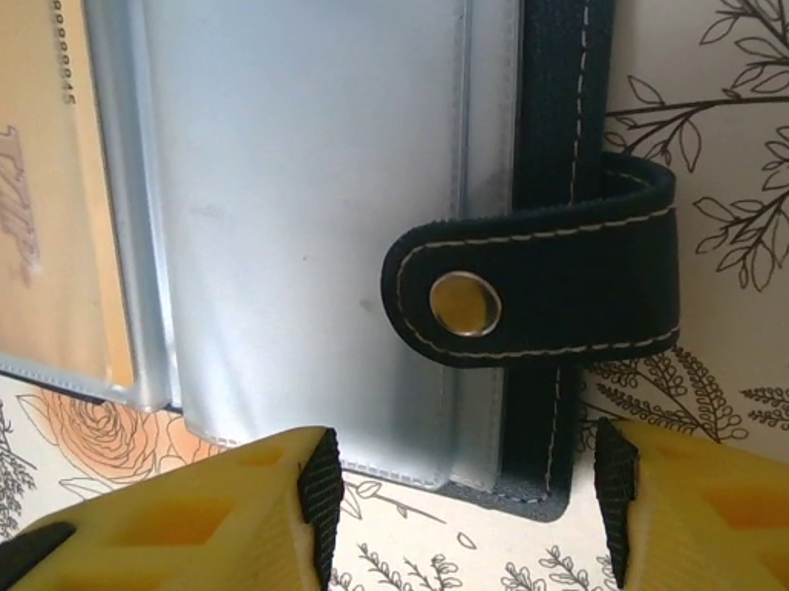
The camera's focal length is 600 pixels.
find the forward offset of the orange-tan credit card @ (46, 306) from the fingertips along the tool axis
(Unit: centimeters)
About 3.5 cm
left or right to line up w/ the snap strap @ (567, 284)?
Right
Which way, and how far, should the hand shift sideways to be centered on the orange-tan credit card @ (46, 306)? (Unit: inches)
Left: 3.4 in
